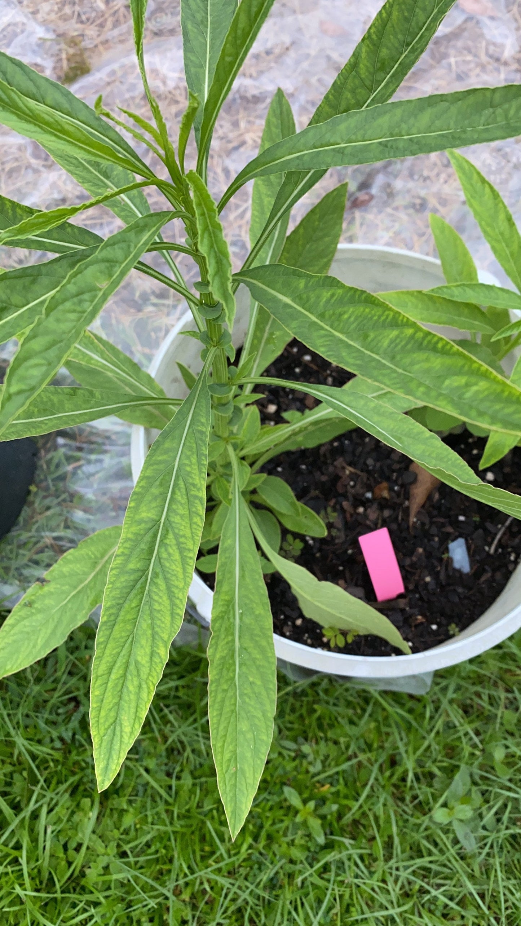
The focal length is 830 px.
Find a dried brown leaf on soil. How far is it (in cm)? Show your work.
Pixel: (420, 490)
Edges: (411, 530), (425, 470)
Apparent size = sqrt((425 - 411)^2 + (530 - 470)^2) = 62 px
Actual size ≈ 4.6 cm
Distance from the camera = focal length * actual size / apparent size = 830 * 4.6 / 62 = 61.6 cm
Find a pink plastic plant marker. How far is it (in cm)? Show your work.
Pixel: (382, 564)
Edges: (372, 530), (391, 597)
Apparent size = sqrt((391 - 372)^2 + (597 - 530)^2) = 70 px
Actual size ≈ 4.8 cm
Distance from the camera = focal length * actual size / apparent size = 830 * 4.8 / 70 = 56.9 cm
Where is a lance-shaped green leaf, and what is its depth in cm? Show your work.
Pixel: (150, 581)
Edges: (98, 784), (202, 373)
Apparent size = sqrt((202 - 98)^2 + (784 - 373)^2) = 424 px
Actual size ≈ 19.0 cm
Distance from the camera = focal length * actual size / apparent size = 830 * 19.0 / 424 = 37.2 cm
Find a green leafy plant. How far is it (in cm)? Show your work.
Pixel: (462, 809)
Edges: (462, 766), (466, 851)
Apparent size = sqrt((466 - 462)^2 + (851 - 766)^2) = 85 px
Actual size ≈ 6.5 cm
Distance from the camera = focal length * actual size / apparent size = 830 * 6.5 / 85 = 63.5 cm
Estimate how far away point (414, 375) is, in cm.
32.3
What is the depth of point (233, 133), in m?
0.76
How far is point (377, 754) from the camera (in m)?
0.65
